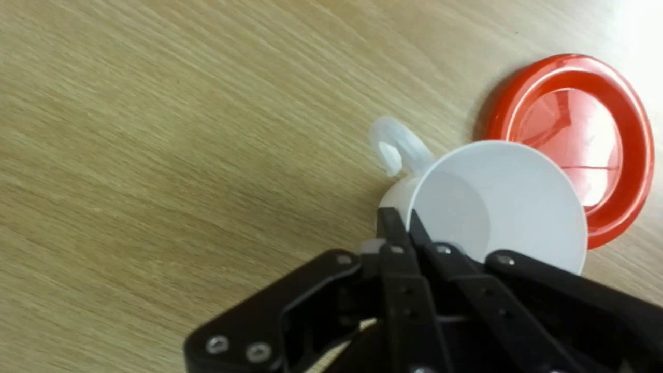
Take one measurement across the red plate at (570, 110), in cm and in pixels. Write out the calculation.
Physical size ≈ 12.6 cm
Edges: (522, 71), (643, 203)
Apparent size = √((643 − 522)² + (203 − 71)²) = 179 px
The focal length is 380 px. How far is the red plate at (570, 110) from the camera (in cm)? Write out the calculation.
Distance from the camera = focal length × physical size ÷ apparent size = 380 × 12.6 ÷ 179 = 26.7 cm
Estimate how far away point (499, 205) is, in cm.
20.3
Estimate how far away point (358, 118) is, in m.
0.229
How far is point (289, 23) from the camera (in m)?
0.220
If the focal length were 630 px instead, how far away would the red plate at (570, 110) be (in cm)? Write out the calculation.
Distance from the camera = focal length × physical size ÷ apparent size = 630 × 12.6 ÷ 179 = 44.3 cm
